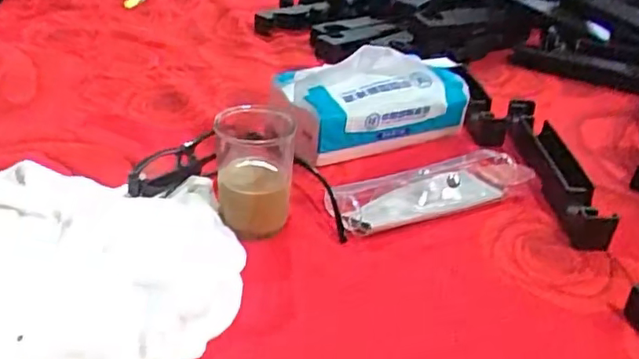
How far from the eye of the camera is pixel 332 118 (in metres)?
0.480

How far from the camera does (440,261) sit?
413mm

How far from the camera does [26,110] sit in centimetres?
56.2

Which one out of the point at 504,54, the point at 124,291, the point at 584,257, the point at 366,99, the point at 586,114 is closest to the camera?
the point at 124,291

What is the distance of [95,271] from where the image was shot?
0.342 meters

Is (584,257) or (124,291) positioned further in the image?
(584,257)

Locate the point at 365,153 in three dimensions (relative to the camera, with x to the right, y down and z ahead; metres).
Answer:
(0.039, -0.022, 0.518)

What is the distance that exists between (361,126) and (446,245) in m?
0.121

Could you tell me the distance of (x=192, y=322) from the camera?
338 millimetres

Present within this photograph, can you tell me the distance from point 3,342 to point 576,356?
306 millimetres

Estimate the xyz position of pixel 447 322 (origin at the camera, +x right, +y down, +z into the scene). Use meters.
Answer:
(0.075, 0.084, 0.362)

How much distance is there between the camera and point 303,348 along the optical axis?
34.8cm

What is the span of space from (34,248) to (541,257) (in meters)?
0.324

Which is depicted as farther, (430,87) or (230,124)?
(430,87)

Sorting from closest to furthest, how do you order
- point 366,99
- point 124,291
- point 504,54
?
point 124,291
point 366,99
point 504,54

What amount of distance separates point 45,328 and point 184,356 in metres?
0.072

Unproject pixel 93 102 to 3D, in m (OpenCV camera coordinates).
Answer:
(-0.213, -0.073, 0.583)

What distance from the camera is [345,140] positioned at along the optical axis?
0.493m

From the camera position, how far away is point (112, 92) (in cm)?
59.6

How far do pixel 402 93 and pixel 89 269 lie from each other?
0.946 feet

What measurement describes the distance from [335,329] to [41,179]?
0.751 feet

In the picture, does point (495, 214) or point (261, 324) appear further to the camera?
point (495, 214)

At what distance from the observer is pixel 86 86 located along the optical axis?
1.993ft
